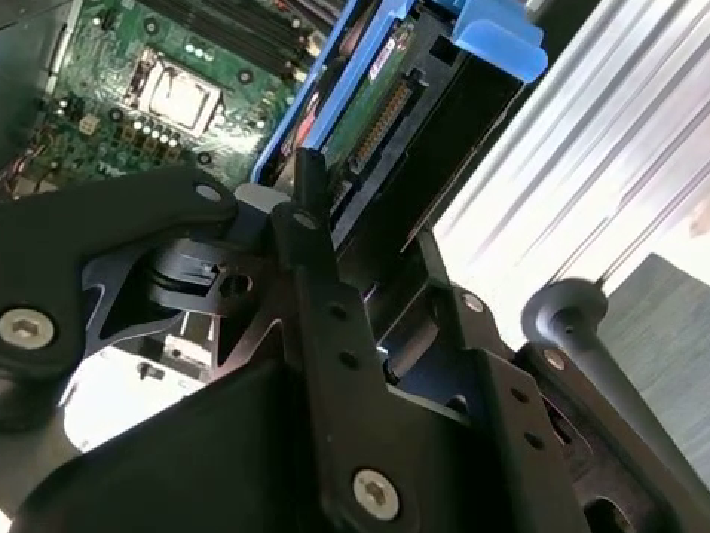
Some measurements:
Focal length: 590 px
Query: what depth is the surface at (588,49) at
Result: Maybe 451 mm.
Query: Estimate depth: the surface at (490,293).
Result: It's about 569 mm away.
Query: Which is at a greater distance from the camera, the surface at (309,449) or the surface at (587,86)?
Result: The surface at (587,86), by depth.
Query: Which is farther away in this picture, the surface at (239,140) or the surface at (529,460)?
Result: The surface at (239,140) is more distant.
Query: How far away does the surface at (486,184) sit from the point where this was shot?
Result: I'd estimate 507 mm.
